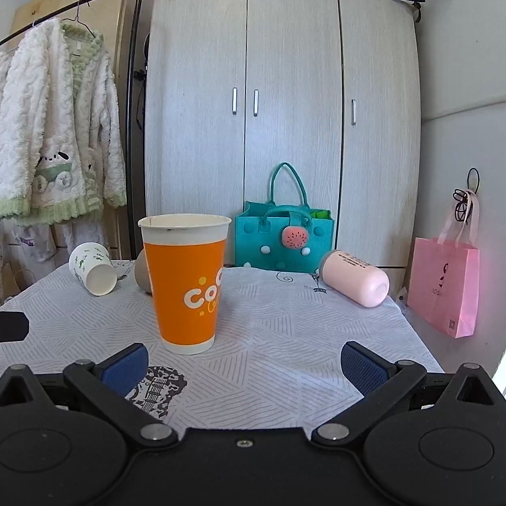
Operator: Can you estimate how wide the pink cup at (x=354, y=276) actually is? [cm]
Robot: I'd put it at 5.9 centimetres.
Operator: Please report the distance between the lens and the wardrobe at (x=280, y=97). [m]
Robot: 0.905 metres, roughly.
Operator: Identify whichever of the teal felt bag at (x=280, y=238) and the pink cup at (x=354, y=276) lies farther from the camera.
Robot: The farther one is the teal felt bag.
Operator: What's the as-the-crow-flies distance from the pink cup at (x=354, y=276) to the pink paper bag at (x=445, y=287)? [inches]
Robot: About 22.5 inches, straight-line.
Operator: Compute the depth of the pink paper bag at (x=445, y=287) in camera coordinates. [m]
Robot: Roughly 0.765 metres from the viewpoint.
